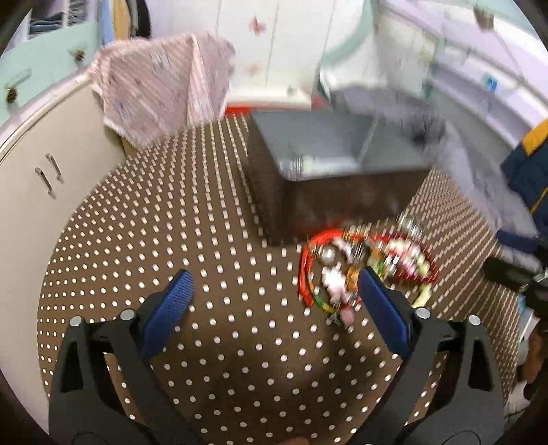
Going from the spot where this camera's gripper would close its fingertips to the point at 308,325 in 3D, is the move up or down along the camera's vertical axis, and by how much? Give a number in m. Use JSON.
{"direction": "down", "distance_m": 0.036}

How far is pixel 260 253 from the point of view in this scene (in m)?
0.15

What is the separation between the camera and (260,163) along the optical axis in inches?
5.73

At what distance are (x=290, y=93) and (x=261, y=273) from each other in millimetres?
1468

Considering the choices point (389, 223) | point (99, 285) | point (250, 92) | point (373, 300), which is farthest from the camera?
point (250, 92)

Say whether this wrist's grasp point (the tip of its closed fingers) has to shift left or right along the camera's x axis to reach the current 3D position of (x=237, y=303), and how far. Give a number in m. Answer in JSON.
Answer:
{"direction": "left", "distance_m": 0.023}

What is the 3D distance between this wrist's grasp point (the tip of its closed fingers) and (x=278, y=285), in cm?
1.4

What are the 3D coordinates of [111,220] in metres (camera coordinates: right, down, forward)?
(-0.146, 0.008, 0.148)

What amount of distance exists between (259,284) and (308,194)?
6.6 cm

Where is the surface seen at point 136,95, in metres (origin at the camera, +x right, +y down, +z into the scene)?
(-0.580, -0.489, 0.648)

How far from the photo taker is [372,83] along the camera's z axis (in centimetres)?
141.0

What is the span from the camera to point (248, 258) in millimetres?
145

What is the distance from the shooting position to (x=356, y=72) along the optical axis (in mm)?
1334

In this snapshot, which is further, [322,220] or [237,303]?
[322,220]

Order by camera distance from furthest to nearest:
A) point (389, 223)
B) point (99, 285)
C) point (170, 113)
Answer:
point (170, 113), point (389, 223), point (99, 285)

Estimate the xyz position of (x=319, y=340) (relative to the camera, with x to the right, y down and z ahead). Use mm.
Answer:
(27, 79, 111)

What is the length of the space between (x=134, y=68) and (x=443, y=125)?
53.82 inches

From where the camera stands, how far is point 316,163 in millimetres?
214

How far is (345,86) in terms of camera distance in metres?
1.19

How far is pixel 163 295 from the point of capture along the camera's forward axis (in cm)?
7.8

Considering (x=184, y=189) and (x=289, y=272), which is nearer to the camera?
(x=289, y=272)

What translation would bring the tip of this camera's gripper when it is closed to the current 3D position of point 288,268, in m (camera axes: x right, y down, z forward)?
(0.010, 0.005, 0.013)

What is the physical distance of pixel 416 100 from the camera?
1137 millimetres

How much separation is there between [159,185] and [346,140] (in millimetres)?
199

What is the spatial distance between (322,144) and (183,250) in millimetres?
166

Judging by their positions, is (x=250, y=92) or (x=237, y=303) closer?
(x=237, y=303)

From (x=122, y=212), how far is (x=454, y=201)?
409 millimetres
